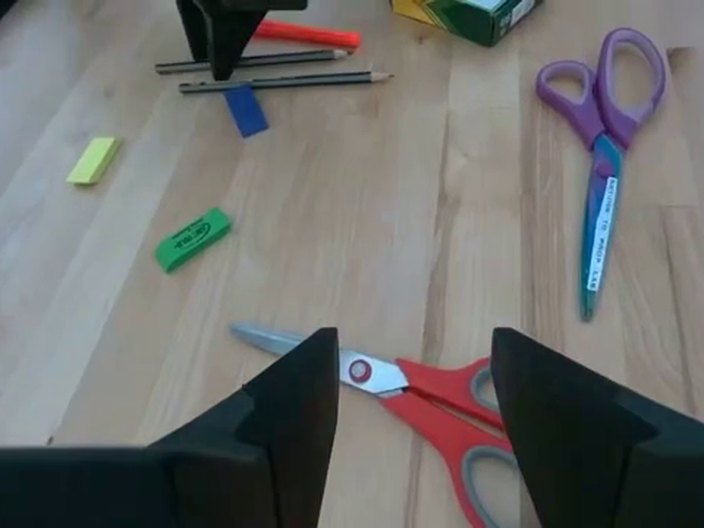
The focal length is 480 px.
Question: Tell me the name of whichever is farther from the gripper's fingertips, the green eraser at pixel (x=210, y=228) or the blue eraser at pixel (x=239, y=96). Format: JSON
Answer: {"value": "blue eraser"}

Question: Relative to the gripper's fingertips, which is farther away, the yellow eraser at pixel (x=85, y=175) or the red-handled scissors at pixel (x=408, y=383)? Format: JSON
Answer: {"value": "yellow eraser"}

